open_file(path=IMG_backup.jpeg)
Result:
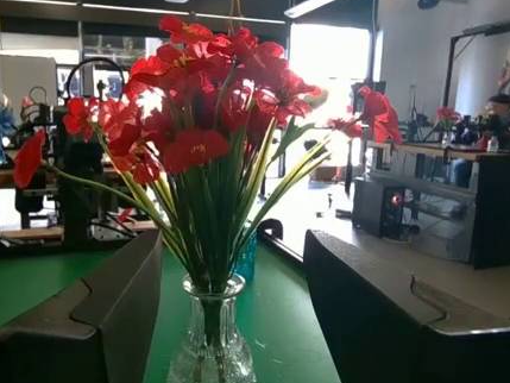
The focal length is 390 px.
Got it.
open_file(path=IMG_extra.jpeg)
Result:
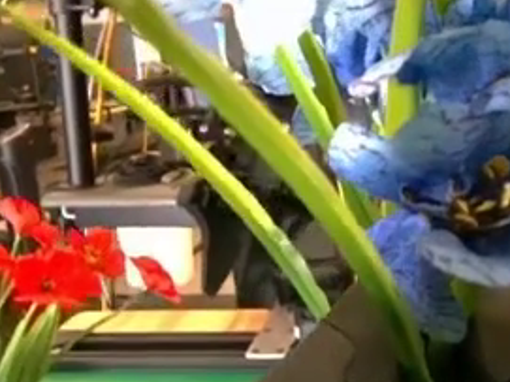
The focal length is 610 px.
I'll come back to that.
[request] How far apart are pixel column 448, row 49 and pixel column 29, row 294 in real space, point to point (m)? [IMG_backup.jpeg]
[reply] 4.66 m
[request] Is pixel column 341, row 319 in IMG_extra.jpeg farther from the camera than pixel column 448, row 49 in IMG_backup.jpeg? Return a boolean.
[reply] False
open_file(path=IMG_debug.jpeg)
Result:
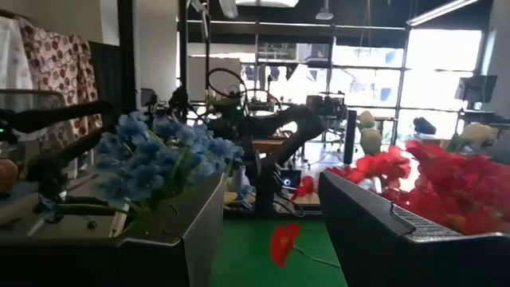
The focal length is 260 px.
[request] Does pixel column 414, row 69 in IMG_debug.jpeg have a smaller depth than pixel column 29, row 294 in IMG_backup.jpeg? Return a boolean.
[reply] False
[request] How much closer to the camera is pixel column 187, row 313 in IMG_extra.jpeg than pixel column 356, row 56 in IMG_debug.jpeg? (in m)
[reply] 3.56 m
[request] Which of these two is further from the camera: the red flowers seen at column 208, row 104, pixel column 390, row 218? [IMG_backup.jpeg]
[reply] Pixel column 390, row 218
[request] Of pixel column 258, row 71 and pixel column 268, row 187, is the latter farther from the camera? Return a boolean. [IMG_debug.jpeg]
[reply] False
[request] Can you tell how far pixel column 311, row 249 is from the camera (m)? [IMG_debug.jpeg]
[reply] 0.60 m
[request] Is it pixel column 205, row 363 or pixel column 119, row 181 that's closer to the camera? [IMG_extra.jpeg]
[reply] Pixel column 205, row 363
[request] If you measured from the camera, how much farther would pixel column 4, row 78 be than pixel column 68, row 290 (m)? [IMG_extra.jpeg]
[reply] 4.08 m
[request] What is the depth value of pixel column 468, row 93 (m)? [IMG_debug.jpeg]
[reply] 3.37 m
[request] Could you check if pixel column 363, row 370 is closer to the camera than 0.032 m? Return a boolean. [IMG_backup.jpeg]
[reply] False
